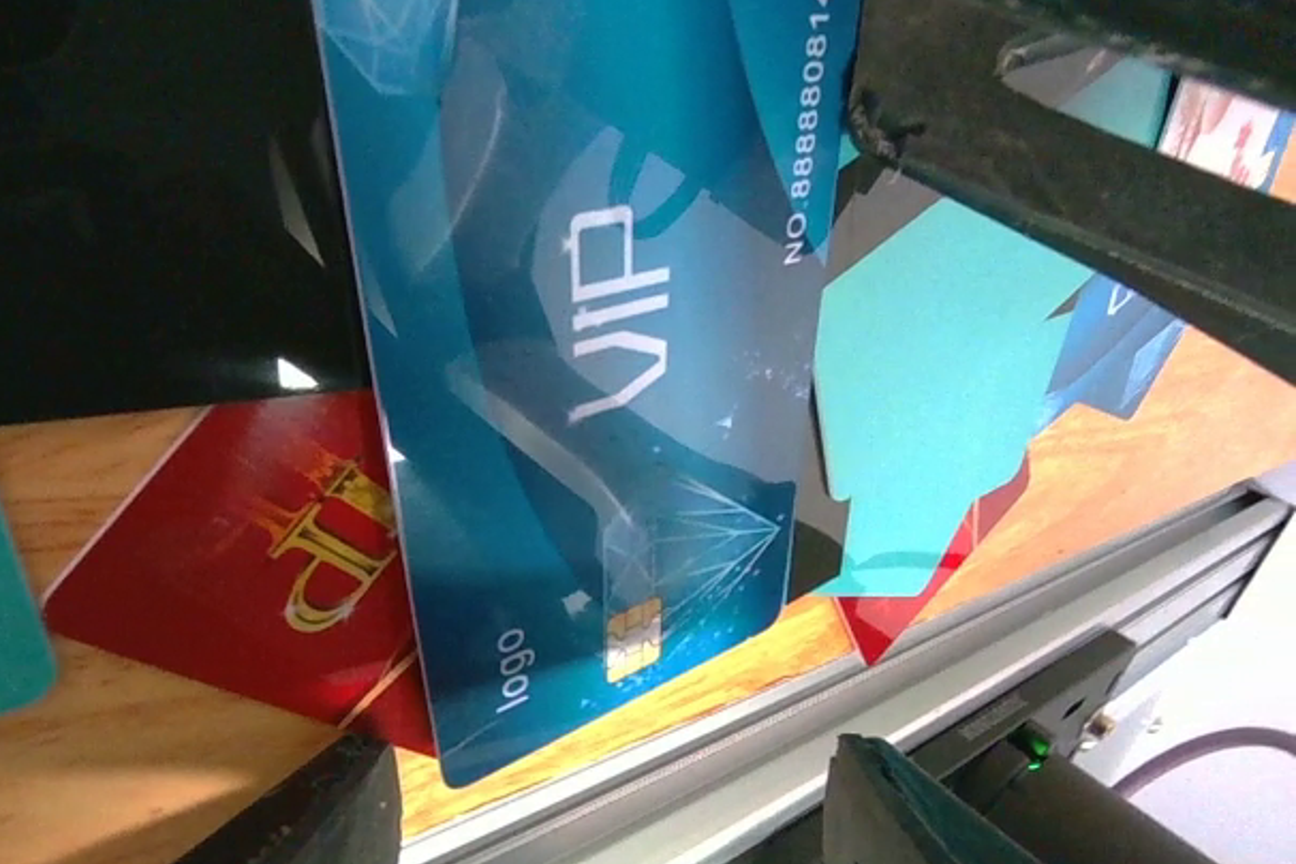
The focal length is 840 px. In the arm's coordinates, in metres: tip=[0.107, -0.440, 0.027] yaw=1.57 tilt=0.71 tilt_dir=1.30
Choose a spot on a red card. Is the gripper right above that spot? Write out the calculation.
Red card: pixel (249, 569)
Spot straight below the gripper: (549, 718)
Error right in the picture ≈ -0.026 m
Error up in the picture ≈ 0.034 m
Picture right, in the arm's axes = (cos(yaw), sin(yaw)) = (cos(1.57), sin(1.57)) = (0.001, 1.000)
Picture up, in the arm's axes = (-sin(yaw), cos(yaw)) = (-1.000, 0.001)
Move = error right * picture right + error up * picture up = -0.026 * (0.001, 1.000) + 0.034 * (-1.000, 0.001) = (-0.034, -0.026) m
Target = tip + move = (0.107, -0.440) + (-0.034, -0.026) = (0.073, -0.466) m
Distance to move = sqrt((-0.034)^2 + (-0.026)^2) = 0.043 m
Lined up (within 0.02 m)? 0.043 >= 0.02, so no
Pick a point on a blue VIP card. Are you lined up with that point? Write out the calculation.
Blue VIP card: pixel (591, 167)
Spot straight below the gripper: (549, 718)
Error right in the picture ≈ 0.010 m
Error up in the picture ≈ 0.063 m
Picture right, in the arm's axes = (cos(yaw), sin(yaw)) = (cos(1.57), sin(1.57)) = (0.001, 1.000)
Picture up, in the arm's axes = (-sin(yaw), cos(yaw)) = (-1.000, 0.001)
Move = error right * picture right + error up * picture up = 0.010 * (0.001, 1.000) + 0.063 * (-1.000, 0.001) = (-0.063, 0.010) m
Target = tip + move = (0.107, -0.440) + (-0.063, 0.010) = (0.044, -0.430) m
Distance to move = sqrt((-0.063)^2 + 0.010^2) = 0.064 m
Lined up (within 0.02 m)? 0.064 >= 0.02, so no
